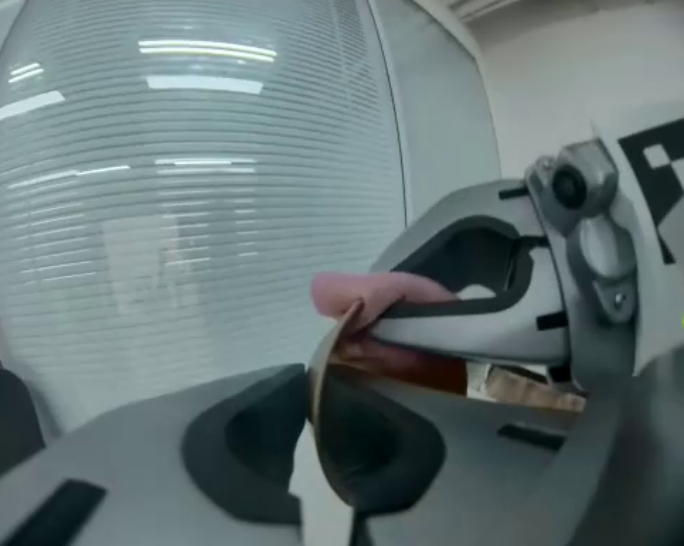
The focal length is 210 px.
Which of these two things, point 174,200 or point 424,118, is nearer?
point 174,200

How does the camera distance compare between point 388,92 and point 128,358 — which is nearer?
point 128,358

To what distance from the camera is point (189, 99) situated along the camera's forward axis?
0.866ft

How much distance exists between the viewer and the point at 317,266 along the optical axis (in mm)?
497

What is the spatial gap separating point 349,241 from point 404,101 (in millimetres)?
513

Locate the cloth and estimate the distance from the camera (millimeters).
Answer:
[363, 289], 108 millimeters

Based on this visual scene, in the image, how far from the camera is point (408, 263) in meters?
0.125

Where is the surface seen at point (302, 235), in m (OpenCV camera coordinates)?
(-0.087, -0.083, 0.460)

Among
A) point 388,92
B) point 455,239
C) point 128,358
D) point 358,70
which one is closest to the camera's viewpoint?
point 455,239

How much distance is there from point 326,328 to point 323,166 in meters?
0.400

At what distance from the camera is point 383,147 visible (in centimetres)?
56.8

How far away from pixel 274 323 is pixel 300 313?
0.068m

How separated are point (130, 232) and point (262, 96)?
0.382m

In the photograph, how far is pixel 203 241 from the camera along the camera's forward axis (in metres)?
0.337

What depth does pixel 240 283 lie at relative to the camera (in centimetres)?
39.3

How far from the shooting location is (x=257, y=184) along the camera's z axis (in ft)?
1.251

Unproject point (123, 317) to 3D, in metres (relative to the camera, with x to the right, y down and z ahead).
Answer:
(-0.388, 0.089, 0.264)

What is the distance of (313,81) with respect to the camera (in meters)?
0.409
